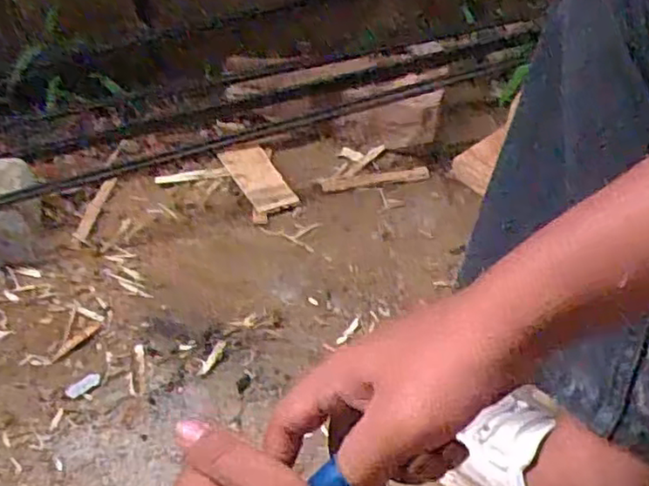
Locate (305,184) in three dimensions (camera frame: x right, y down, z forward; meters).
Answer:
(-0.024, -0.074, 0.856)

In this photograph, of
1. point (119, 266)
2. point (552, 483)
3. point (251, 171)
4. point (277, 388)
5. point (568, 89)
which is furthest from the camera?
point (251, 171)

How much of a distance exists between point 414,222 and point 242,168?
0.230 meters

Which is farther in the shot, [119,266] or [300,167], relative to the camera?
[300,167]

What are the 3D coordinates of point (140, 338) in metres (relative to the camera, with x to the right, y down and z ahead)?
(-0.189, 0.098, 0.697)

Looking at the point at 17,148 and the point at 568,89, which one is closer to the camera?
the point at 568,89

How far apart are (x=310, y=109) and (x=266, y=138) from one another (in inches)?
2.80

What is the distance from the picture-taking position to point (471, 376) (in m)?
0.293

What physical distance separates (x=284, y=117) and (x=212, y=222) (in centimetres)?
17.3

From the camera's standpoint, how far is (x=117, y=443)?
2.043 ft

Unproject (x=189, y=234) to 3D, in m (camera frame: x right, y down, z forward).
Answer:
(-0.160, -0.010, 0.805)

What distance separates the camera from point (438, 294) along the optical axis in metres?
0.739

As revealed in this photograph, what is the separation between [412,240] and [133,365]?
330 millimetres

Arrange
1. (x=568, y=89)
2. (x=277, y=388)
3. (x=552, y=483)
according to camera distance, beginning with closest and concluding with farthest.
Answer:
(x=552, y=483) → (x=568, y=89) → (x=277, y=388)

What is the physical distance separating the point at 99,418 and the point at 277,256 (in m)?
0.256

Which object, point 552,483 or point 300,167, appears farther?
point 300,167

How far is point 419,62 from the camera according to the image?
2.964 feet

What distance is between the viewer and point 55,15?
2.873ft

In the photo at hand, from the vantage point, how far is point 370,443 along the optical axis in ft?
0.962

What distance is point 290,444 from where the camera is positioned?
346 millimetres

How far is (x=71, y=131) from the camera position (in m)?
0.873

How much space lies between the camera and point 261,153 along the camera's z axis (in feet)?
2.845

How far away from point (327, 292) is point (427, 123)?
0.290 metres
